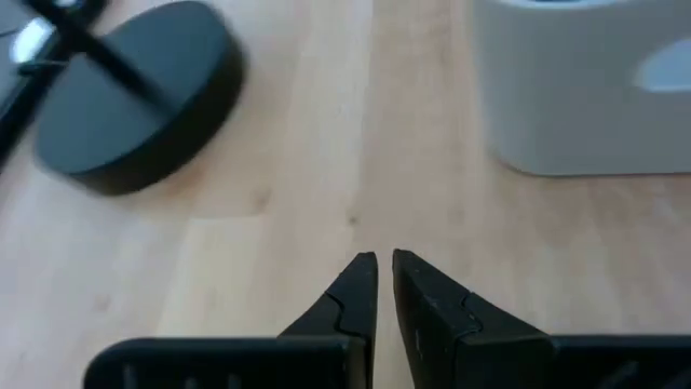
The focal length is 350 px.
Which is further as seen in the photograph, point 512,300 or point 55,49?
point 55,49

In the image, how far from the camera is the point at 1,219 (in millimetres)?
250

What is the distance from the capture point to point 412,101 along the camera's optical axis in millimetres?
182

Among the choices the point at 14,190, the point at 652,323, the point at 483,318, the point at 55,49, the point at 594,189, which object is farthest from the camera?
the point at 55,49

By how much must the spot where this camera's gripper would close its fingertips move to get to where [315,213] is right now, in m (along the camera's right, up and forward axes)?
(-0.026, 0.012, 0.059)

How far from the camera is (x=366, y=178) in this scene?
168 mm

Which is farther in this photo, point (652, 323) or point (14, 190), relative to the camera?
point (14, 190)

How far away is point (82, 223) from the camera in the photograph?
0.723 ft

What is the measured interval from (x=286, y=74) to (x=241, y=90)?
0.106ft

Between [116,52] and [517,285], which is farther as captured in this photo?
[116,52]

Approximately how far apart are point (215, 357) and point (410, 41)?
0.206 meters

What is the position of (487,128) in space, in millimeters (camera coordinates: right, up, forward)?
(61, 31, 154)

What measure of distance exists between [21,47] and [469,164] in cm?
45.1

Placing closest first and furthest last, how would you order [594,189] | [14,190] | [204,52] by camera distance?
[594,189] < [204,52] < [14,190]

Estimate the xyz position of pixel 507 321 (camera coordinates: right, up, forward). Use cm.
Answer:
(2.9, -2.2, 6.3)

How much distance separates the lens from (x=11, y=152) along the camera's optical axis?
289mm

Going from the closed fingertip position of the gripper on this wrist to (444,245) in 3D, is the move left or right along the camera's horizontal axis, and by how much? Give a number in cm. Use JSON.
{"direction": "right", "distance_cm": 2.9}

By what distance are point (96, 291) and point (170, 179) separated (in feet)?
0.237

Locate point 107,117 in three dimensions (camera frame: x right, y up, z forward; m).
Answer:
(-0.151, 0.051, 0.217)

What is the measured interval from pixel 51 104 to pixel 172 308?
0.640 feet

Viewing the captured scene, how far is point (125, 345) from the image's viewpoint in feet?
0.118

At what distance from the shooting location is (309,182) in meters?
0.179

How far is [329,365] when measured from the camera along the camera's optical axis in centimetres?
3.6

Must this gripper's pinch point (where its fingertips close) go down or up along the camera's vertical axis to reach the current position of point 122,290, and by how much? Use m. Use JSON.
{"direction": "down", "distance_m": 0.029}

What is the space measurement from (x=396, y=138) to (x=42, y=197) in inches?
10.04

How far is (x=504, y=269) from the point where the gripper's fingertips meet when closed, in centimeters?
5.3

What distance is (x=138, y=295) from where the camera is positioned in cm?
17.9
